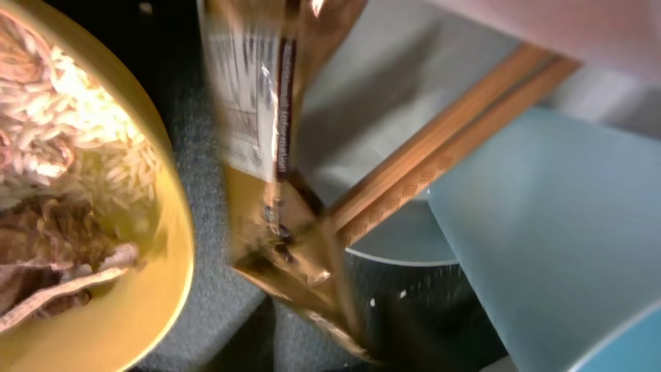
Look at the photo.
3D dist pixel column 556, row 19 to pixel column 434, row 129 = 71 millimeters.
3D dist pixel column 46, row 58 to pixel column 203, row 295 = 107 millimeters.
3D dist pixel column 637, row 220 to pixel column 575, row 223 = 11 millimeters.
camera depth of pixel column 46, row 58 = 88 millimeters.
farther of pixel column 203, row 295 and pixel column 551, row 136 = Pixel column 203, row 295.
distance from camera to pixel column 434, row 129 = 108 millimeters.
camera-to-pixel column 556, row 19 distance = 125 millimeters.
